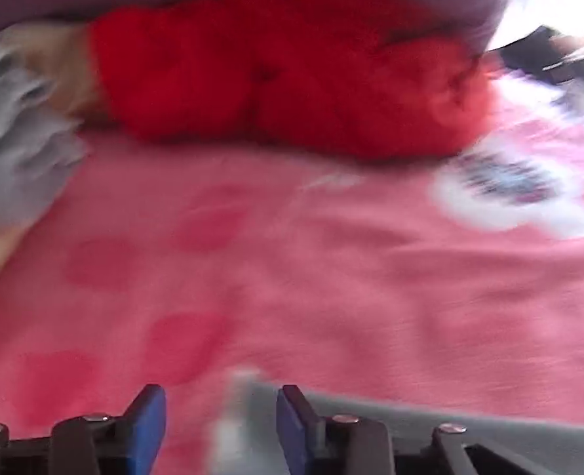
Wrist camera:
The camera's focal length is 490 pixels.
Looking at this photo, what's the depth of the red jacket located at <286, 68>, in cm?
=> ~38.9 cm
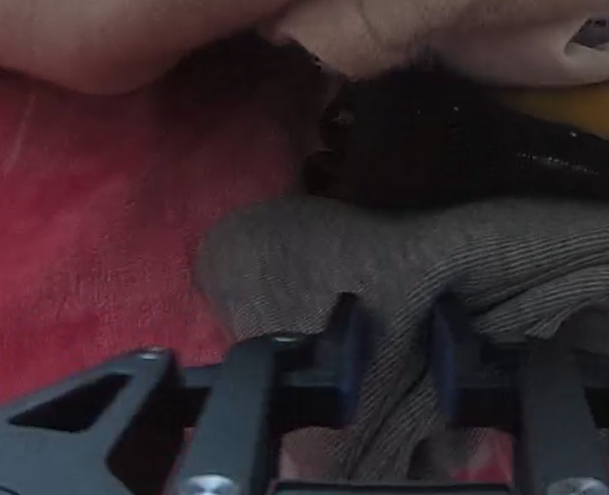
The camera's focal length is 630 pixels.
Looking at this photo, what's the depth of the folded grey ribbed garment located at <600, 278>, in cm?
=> ~15.2 cm
